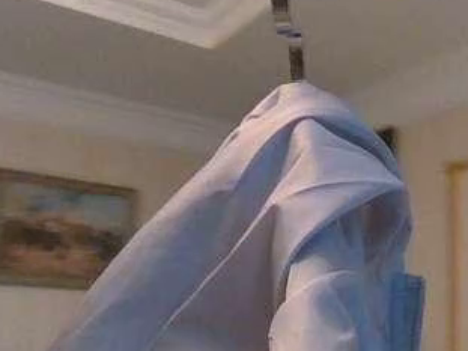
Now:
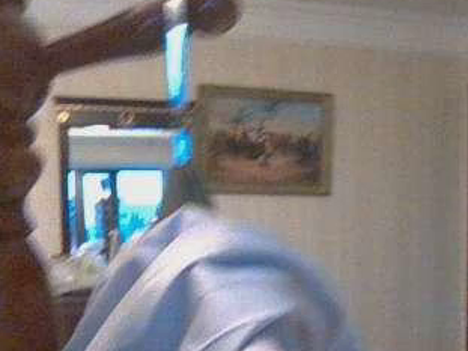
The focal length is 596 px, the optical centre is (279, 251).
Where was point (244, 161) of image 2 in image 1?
[39, 252]
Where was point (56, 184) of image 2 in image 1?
out of view
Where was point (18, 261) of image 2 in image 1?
out of view
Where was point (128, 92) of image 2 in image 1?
out of view
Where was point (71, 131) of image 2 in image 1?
out of view
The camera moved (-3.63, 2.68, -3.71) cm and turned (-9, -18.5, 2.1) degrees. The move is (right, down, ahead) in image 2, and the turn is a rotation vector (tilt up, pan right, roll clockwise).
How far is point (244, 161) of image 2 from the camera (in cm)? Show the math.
Match in image 1: (39, 252)
Lens distortion: small
Corrected for the turn = (39, 252) rotated by (9, 18.5, -2.1) degrees = (241, 165)
Disparity in y = 165 - 161 = 4 px, too small to triangulate
Depth by eye: about 350.4 cm
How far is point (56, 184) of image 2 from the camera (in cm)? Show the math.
Match in image 1: out of view, so can't triangulate
Depth by eye: about 318.3 cm
